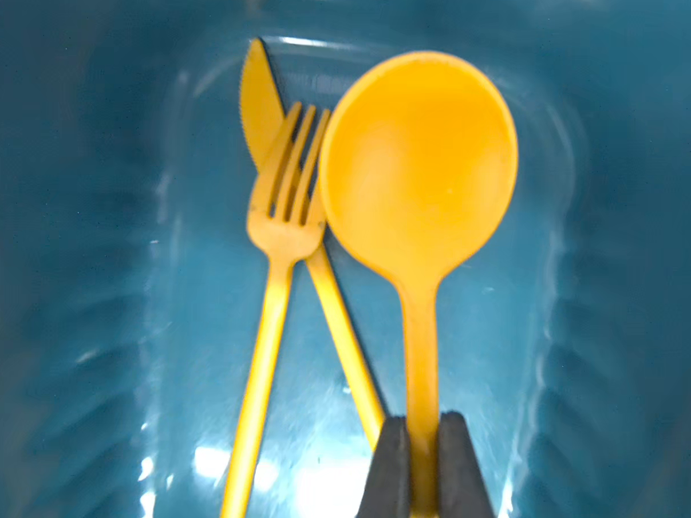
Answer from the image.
Relative to the spot at x=9, y=20, the spot at x=213, y=105 is further back by 0.045 m.
Relative to the spot at x=86, y=175, the spot at x=128, y=457 is further back by 0.036 m.
Relative to the spot at x=581, y=470, the spot at x=147, y=435 is further back by 0.041 m.
The distance of the spot at x=581, y=470 from the spot at x=128, y=457 is about 0.146 m.
The spot at x=208, y=56 appears at a camera distance of 0.124 m.
Taking depth into account, the spot at x=86, y=175 and the spot at x=213, y=105 are 0.039 m apart.
